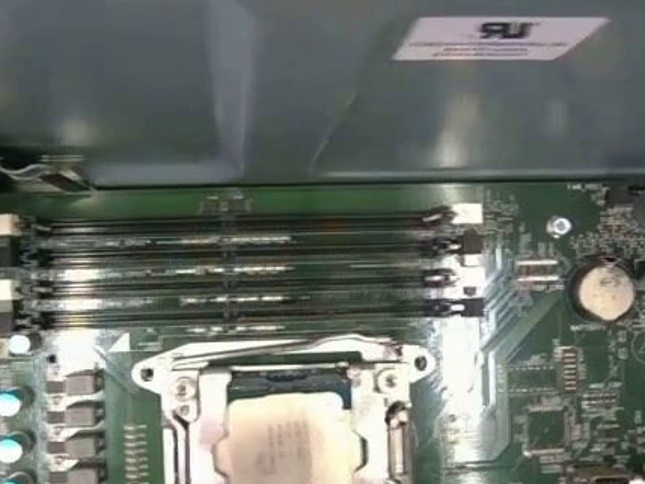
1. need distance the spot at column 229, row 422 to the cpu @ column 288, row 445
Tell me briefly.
Just about 0.021 meters.
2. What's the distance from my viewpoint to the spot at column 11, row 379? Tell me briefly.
Approximately 0.191 meters.
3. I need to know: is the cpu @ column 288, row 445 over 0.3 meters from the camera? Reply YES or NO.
NO
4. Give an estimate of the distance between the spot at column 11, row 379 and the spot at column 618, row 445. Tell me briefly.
Best guess: 0.217 meters.
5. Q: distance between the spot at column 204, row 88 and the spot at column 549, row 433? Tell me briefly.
approx 0.173 meters
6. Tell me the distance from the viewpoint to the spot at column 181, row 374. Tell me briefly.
Estimated at 0.195 meters.
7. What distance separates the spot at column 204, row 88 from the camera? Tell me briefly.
Estimated at 0.124 meters.
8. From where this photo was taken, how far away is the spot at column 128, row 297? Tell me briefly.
0.198 meters or so.
